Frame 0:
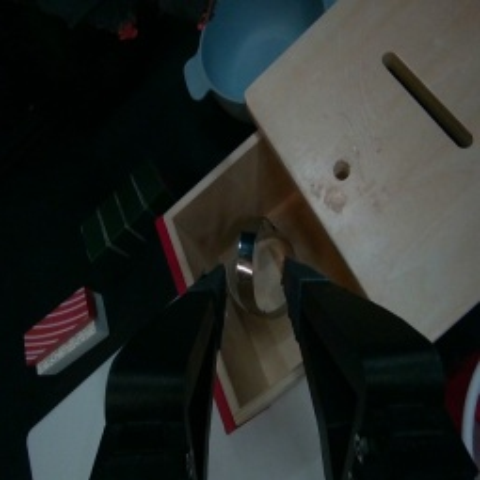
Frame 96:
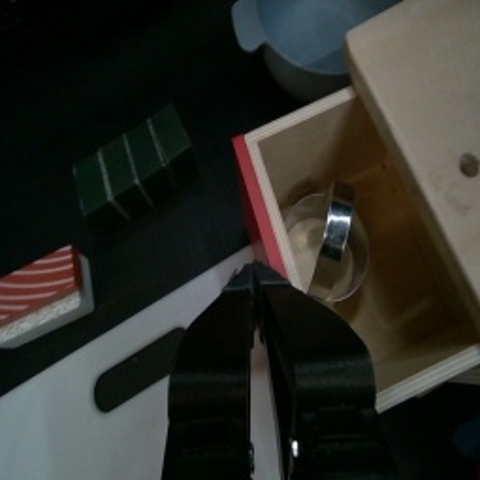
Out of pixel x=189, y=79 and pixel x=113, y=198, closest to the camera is pixel x=113, y=198.
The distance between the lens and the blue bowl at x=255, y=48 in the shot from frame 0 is 0.35 metres.
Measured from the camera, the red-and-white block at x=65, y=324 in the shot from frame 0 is 0.31 metres away.
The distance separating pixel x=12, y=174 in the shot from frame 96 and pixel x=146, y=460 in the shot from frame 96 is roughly 0.26 metres.
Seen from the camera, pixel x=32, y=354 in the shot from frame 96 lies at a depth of 0.26 metres.
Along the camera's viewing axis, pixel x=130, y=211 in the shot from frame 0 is 0.31 metres out.
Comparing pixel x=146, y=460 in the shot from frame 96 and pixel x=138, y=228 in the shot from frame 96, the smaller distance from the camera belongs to pixel x=146, y=460 in the shot from frame 96.
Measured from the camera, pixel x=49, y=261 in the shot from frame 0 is 0.38 metres away.
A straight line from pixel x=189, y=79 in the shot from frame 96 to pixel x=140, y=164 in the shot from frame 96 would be 0.11 metres long.
